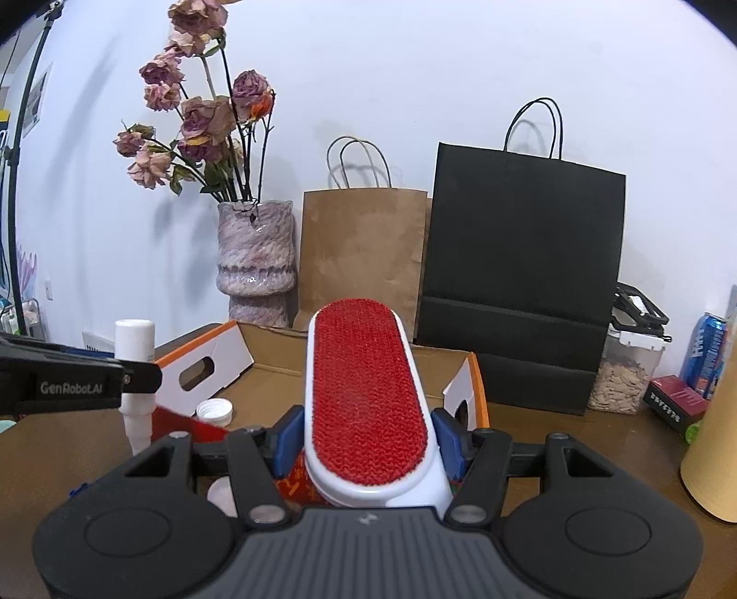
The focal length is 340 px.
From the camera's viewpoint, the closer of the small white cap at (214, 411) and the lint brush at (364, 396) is the lint brush.
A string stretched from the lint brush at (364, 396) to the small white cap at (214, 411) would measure 26.9 cm.
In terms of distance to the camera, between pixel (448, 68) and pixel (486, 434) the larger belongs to pixel (448, 68).
